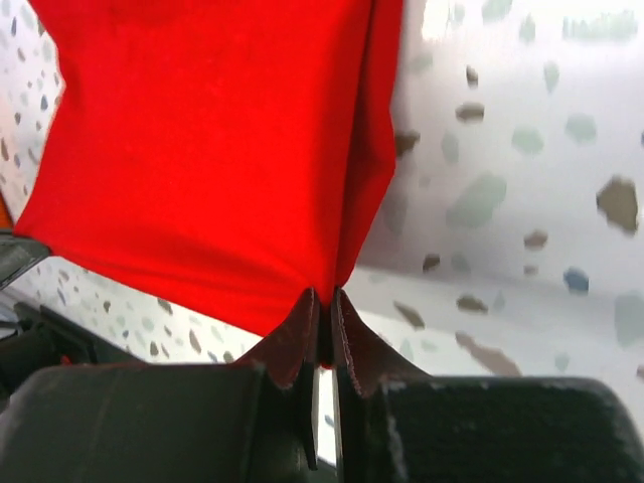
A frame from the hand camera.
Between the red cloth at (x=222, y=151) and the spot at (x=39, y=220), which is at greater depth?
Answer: the spot at (x=39, y=220)
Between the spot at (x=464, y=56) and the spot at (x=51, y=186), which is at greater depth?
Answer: the spot at (x=51, y=186)
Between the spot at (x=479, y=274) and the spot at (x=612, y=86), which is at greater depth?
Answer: the spot at (x=479, y=274)
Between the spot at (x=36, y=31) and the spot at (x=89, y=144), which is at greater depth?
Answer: the spot at (x=36, y=31)
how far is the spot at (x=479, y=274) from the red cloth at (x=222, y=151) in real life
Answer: 136mm
